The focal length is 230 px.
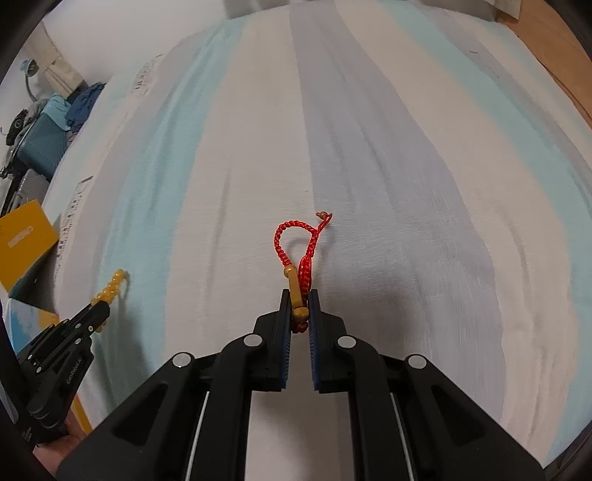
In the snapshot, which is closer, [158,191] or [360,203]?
[360,203]

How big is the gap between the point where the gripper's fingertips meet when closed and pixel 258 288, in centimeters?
6.0

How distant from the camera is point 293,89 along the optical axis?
288mm

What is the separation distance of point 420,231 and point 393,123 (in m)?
0.143

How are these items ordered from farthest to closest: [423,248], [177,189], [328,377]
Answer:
1. [177,189]
2. [423,248]
3. [328,377]

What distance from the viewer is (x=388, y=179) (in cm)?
19.9

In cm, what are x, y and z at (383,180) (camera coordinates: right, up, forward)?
(7.6, 5.7, 19.9)

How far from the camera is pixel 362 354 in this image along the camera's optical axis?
0.066 metres

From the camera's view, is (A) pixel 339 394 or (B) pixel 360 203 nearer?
(A) pixel 339 394

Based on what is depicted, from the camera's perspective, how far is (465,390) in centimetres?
11.7

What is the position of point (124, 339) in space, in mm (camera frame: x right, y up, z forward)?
(-195, -108, 175)

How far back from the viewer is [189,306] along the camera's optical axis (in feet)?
0.591

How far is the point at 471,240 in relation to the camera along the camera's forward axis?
16.1 cm

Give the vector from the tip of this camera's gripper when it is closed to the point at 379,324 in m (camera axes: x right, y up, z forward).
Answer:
(0.055, -0.024, 0.022)

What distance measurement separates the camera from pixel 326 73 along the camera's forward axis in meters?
0.295

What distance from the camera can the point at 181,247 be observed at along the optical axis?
0.678 feet

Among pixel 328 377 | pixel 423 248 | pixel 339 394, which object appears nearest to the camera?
pixel 328 377

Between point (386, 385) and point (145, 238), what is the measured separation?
27.1cm

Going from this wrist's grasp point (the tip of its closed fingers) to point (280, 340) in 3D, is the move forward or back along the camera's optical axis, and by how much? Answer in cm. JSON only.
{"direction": "back", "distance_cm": 5.2}

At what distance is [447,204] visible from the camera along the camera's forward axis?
0.178 metres

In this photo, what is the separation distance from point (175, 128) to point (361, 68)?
0.327 meters

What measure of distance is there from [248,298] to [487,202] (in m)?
0.244

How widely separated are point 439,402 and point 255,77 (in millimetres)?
457

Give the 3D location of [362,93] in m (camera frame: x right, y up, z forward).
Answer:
(0.083, 0.204, 0.261)

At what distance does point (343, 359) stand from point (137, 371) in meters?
0.226

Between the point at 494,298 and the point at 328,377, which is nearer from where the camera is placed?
the point at 328,377

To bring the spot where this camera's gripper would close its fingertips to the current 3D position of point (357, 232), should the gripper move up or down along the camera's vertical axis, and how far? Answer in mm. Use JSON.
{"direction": "up", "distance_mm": 43}
